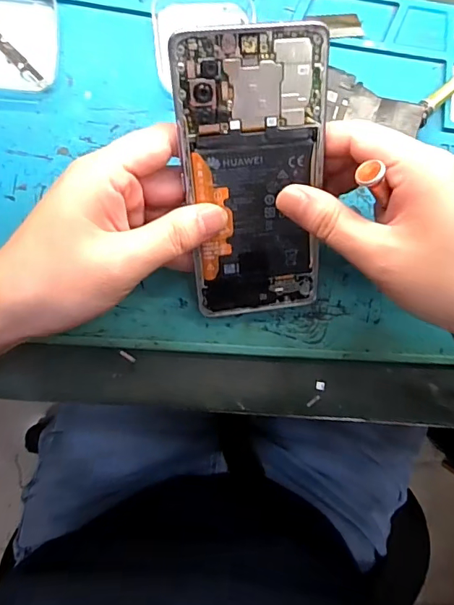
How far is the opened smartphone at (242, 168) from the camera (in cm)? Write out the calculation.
Edge pixels: (247, 24), (275, 309)
Real span parallel to the image plane ≈ 15.2 cm
Apparent span = √((275 - 247)² + (309 - 24)²) = 286 px
Focal length ≈ 470 px
Distance = focal length × real span / apparent span = 470 × 15.2 / 286 = 25.0 cm
